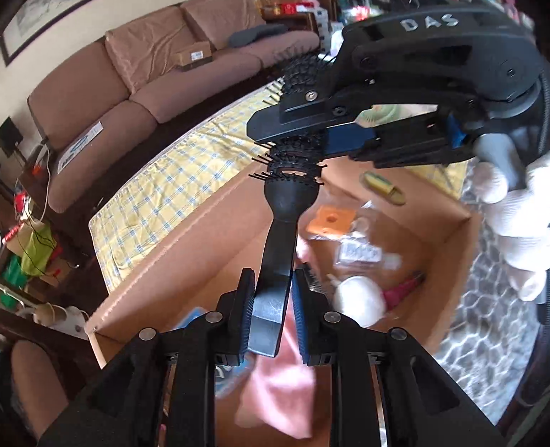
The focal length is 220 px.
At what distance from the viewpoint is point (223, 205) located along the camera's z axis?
21.7 centimetres

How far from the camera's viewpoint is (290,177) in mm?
111

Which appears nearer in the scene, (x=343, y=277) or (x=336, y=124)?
(x=336, y=124)

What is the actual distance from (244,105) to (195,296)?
18.28 inches

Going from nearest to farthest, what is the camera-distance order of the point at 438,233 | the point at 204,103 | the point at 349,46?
the point at 349,46 < the point at 438,233 < the point at 204,103

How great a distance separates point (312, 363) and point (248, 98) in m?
0.603

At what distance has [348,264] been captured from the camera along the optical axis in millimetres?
229

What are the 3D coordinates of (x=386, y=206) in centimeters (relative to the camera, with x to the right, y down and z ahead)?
(13.2, -1.9, 23.6)

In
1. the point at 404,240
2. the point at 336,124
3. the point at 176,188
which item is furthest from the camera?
the point at 176,188

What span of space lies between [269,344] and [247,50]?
4.479 ft

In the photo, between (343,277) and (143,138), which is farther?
(143,138)

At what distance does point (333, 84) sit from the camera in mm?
65

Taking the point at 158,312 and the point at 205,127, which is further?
the point at 205,127

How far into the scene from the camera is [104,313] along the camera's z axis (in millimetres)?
160

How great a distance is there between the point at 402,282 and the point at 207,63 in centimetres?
118.6

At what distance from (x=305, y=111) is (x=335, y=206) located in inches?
8.47

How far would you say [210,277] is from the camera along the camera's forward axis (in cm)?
25.6

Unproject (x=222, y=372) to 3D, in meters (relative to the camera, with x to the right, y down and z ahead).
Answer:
(-0.049, 0.144, 0.171)

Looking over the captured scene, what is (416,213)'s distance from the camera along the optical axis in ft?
0.677

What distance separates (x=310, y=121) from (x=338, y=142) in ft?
0.107

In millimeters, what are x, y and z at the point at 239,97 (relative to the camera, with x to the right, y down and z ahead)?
(-180, -647, 981)

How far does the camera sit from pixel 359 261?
226mm

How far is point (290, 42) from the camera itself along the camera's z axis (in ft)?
3.297
